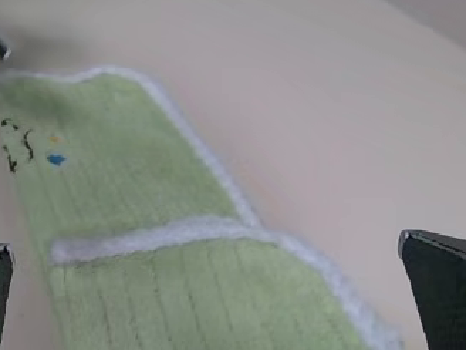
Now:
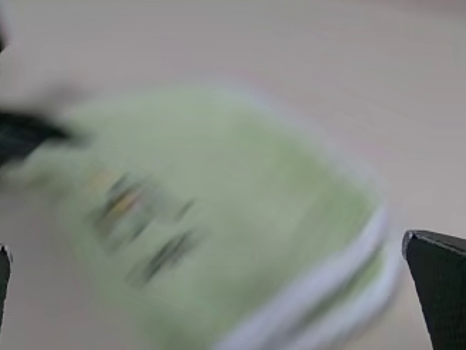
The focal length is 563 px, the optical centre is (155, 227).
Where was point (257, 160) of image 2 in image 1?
hidden
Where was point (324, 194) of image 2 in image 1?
out of view
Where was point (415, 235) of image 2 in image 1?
on the gripper
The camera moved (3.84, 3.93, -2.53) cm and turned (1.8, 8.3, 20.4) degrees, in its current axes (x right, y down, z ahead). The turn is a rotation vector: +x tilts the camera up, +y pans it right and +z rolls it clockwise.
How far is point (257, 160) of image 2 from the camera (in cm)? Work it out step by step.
Match in image 1: hidden, so can't triangulate
Depth ≈ 31.1 cm
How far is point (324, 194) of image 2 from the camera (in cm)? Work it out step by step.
Match in image 1: out of view, so can't triangulate
Depth ≈ 28.0 cm
